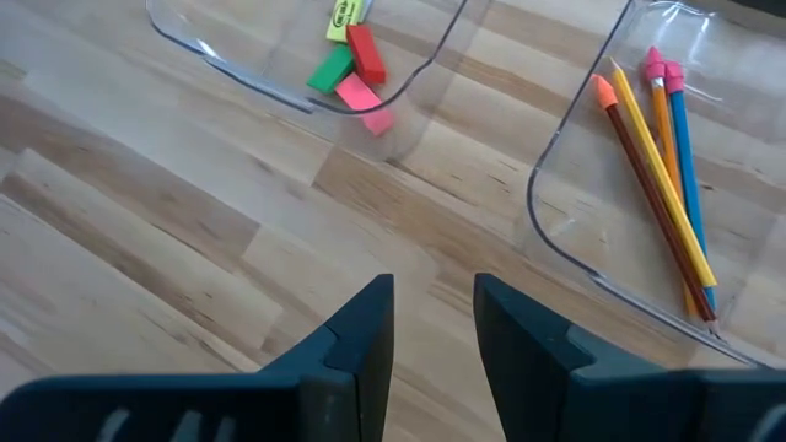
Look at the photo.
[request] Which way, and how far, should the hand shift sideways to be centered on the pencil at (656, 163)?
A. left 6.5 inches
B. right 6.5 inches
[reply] B.
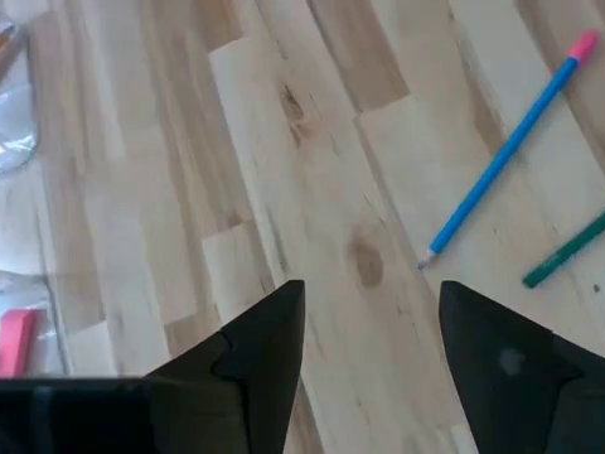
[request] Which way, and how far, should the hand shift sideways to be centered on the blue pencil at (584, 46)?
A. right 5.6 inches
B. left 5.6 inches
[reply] A.
